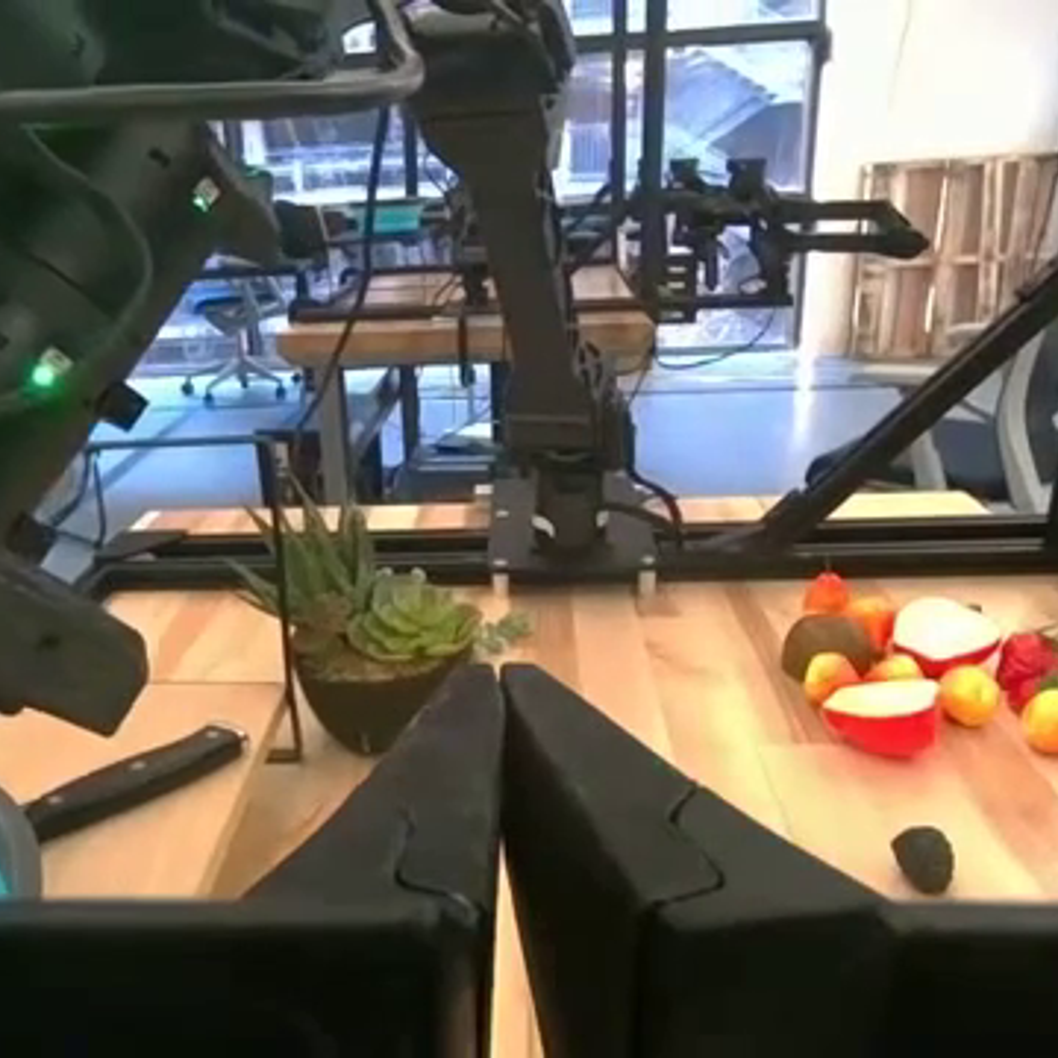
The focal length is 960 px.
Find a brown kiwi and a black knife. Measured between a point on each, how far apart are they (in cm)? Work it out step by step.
Brown kiwi: pixel (824, 633), depth ≈ 56.7 cm
Black knife: pixel (154, 774), depth ≈ 42.0 cm
Difference in the image plane ≈ 36.1 cm
Depth difference = 56.7 − 42.0 = 14.7 cm
Distance = √(difference in the image plane² + depth difference²) = √(36.1² + 14.7²) = 39.0 cm
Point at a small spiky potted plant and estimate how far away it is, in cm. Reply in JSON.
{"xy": [389, 633], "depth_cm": 51.0}
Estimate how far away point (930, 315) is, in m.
3.89
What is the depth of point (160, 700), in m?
0.50
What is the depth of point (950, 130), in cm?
363.8
